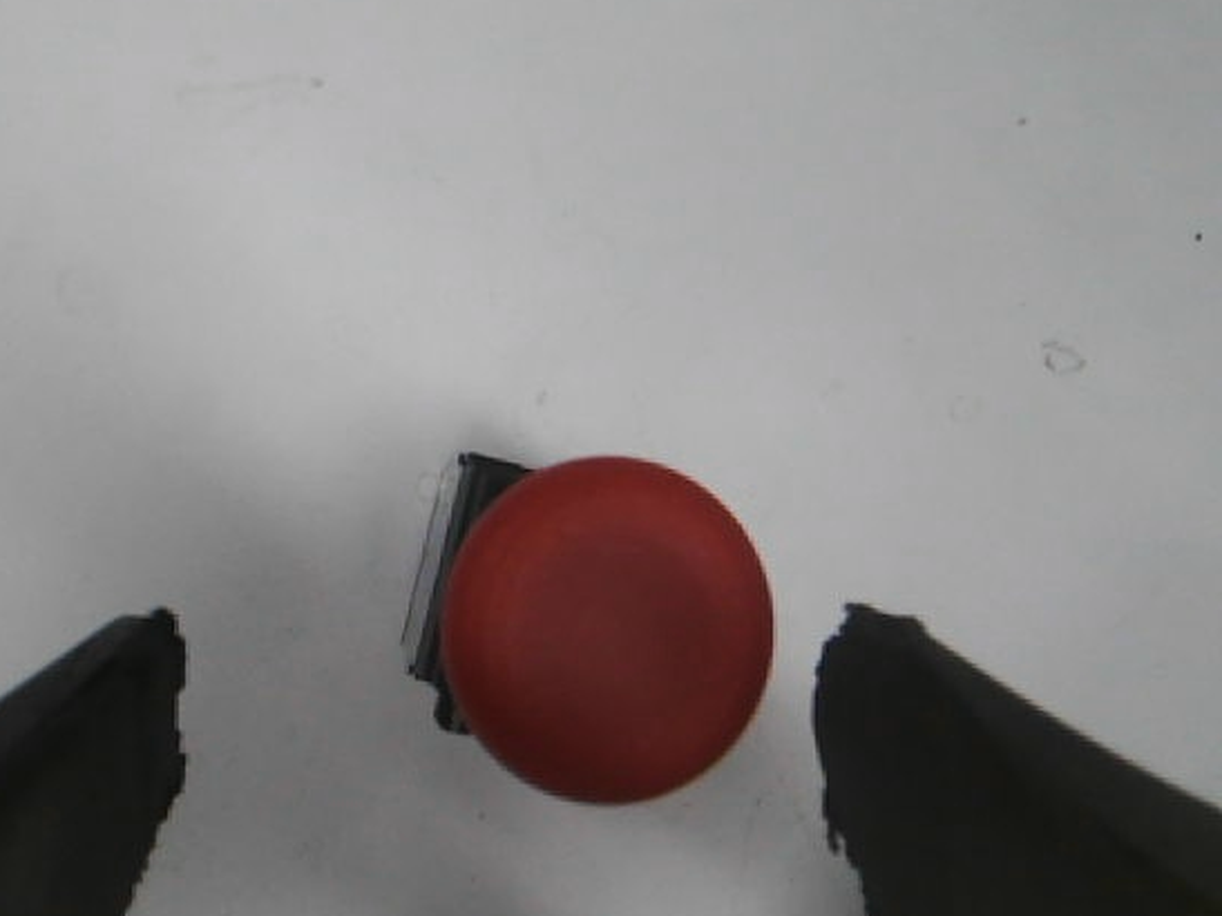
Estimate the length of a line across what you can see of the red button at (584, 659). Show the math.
True size: about 3.9 cm
Edges: (557, 796), (625, 459)
Size in pixels = sqrt((625 - 557)^2 + (796 - 459)^2) = 344 px
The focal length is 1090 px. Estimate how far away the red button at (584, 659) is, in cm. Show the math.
Depth = focal length * true size / size in pixels = 1090 * 3.9 / 344 = 12.4 cm
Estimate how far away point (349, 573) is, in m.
0.19
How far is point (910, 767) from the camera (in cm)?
9.7
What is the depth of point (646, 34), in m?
0.21
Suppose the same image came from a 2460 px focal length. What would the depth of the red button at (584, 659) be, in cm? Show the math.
Depth = focal length * true size / size in pixels = 2460 * 3.9 / 344 = 27.9 cm
